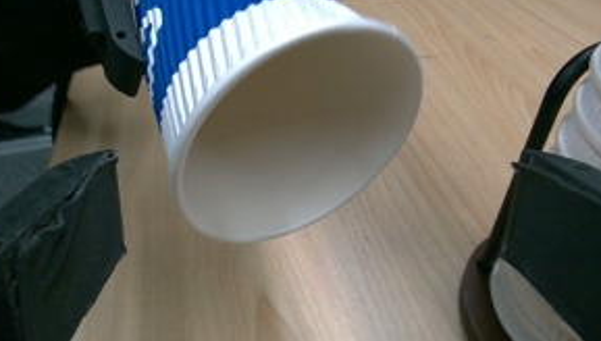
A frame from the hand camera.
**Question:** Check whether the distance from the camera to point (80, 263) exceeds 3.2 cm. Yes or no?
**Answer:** yes

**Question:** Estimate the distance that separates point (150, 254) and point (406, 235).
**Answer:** 14.4 cm

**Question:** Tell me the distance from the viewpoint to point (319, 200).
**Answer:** 14.9 cm

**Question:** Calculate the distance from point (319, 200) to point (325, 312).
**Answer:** 9.8 cm

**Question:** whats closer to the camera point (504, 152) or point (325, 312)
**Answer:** point (325, 312)

